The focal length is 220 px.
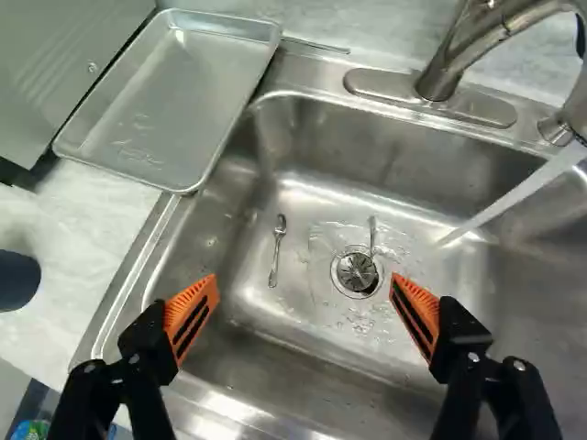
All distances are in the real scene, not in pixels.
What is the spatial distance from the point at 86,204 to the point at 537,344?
671mm

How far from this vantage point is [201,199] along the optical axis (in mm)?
291

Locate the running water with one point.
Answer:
(514, 197)

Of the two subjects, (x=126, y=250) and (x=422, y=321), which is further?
(x=126, y=250)

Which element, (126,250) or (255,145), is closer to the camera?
(126,250)

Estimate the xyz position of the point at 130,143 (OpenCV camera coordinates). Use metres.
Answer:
(-0.243, -0.123, 0.308)

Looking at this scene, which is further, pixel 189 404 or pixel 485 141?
pixel 485 141

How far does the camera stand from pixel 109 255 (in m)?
0.270

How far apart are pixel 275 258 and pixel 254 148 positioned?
224 millimetres

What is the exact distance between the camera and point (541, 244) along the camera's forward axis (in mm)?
344

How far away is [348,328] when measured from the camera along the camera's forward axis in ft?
1.410

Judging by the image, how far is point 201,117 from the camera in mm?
317

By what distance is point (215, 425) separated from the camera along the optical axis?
21.5cm

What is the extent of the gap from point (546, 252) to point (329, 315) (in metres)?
0.374

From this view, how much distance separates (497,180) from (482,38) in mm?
224

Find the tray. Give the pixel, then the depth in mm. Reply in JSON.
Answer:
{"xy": [175, 102], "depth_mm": 328}

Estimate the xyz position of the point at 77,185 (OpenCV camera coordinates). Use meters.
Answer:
(-0.308, -0.061, 0.295)

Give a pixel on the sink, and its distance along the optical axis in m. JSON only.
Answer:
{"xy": [395, 147], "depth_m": 0.360}

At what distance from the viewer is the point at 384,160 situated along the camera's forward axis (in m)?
0.392

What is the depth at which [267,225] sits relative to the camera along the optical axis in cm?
47.6
